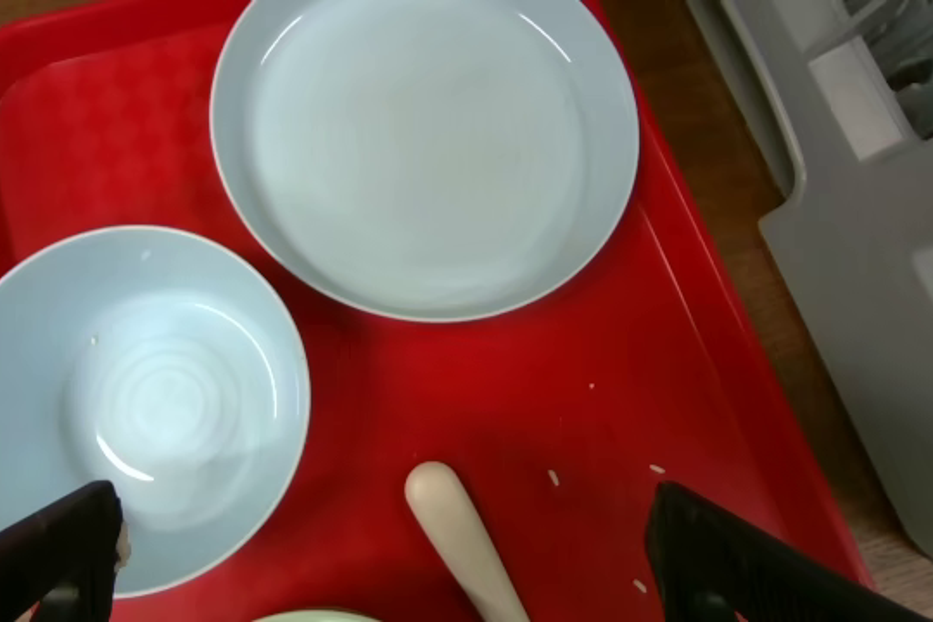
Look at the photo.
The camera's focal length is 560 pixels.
gripper lateral delta to the red serving tray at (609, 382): 4 inches right.
TCP to the red serving tray along tool axis: 5 inches.
